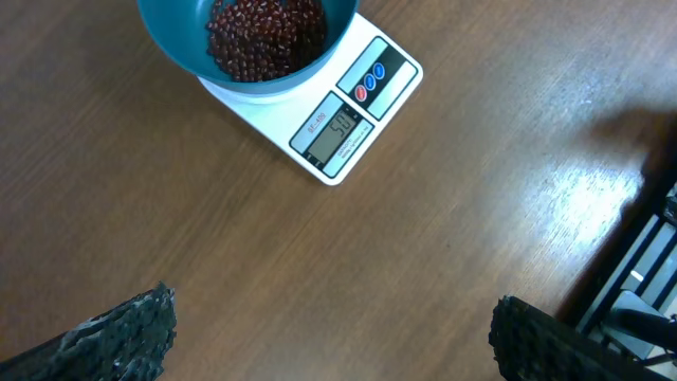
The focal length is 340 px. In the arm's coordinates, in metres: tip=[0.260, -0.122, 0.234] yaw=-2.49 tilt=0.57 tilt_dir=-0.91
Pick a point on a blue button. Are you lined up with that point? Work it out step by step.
Blue button: at (379, 70)
Where the gripper would land: (338, 254)
Offset right in the picture ~ 0.038 m
Offset up in the picture ~ 0.180 m
Picture right, in the arm's axes = (cos(yaw), sin(yaw)) = (cos(-2.49), sin(-2.49)) = (-0.795, -0.606)
Picture up, in the arm's axes = (-sin(yaw), cos(yaw)) = (0.606, -0.795)
Move = offset right * picture right + offset up * picture up = 0.038 * (-0.795, -0.606) + 0.180 * (0.606, -0.795) = (0.079, -0.166) m
Goal = tip + move = (0.260, -0.122) + (0.079, -0.166) = (0.339, -0.288) m
Distance to move = sqrt(0.079**2 + (-0.166)**2) = 0.184 m
Lined up (within 0.02 m)? 0.184 >= 0.02, so no
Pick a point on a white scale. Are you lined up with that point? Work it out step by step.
White scale: at (323, 120)
Where the gripper would land: (338, 254)
Offset right in the picture ~ -0.017 m
Offset up in the picture ~ 0.128 m
Picture right, in the arm's axes = (cos(yaw), sin(yaw)) = (cos(-2.49), sin(-2.49)) = (-0.795, -0.606)
Picture up, in the arm's axes = (-sin(yaw), cos(yaw)) = (0.606, -0.795)
Move = offset right * picture right + offset up * picture up = -0.017 * (-0.795, -0.606) + 0.128 * (0.606, -0.795) = (0.091, -0.091) m
Goal = tip + move = (0.260, -0.122) + (0.091, -0.091) = (0.351, -0.213) m
Distance to move = sqrt(0.091**2 + (-0.091)**2) = 0.129 m
Lined up (within 0.02 m)? 0.129 >= 0.02, so no
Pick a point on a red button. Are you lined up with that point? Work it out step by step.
Red button: at (361, 90)
Where the gripper would land: (338, 254)
Offset right in the picture ~ 0.021 m
Offset up in the picture ~ 0.159 m
Picture right, in the arm's axes = (cos(yaw), sin(yaw)) = (cos(-2.49), sin(-2.49)) = (-0.795, -0.606)
Picture up, in the arm's axes = (-sin(yaw), cos(yaw)) = (0.606, -0.795)
Move = offset right * picture right + offset up * picture up = 0.021 * (-0.795, -0.606) + 0.159 * (0.606, -0.795) = (0.080, -0.139) m
Goal = tip + move = (0.260, -0.122) + (0.080, -0.139) = (0.340, -0.261) m
Distance to move = sqrt(0.080**2 + (-0.139)**2) = 0.160 m
Lined up (within 0.02 m)? 0.160 >= 0.02, so no
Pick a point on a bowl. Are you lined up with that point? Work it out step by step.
Bowl: at (175, 17)
Where the gripper would land: (338, 254)
Offset right in the picture ~ -0.138 m
Offset up in the picture ~ 0.197 m
Picture right, in the arm's axes = (cos(yaw), sin(yaw)) = (cos(-2.49), sin(-2.49)) = (-0.795, -0.606)
Picture up, in the arm's axes = (-sin(yaw), cos(yaw)) = (0.606, -0.795)
Move = offset right * picture right + offset up * picture up = -0.138 * (-0.795, -0.606) + 0.197 * (0.606, -0.795) = (0.229, -0.073) m
Goal = tip + move = (0.260, -0.122) + (0.229, -0.073) = (0.489, -0.195) m
Distance to move = sqrt(0.229**2 + (-0.073)**2) = 0.240 m
Lined up (within 0.02 m)? 0.240 >= 0.02, so no
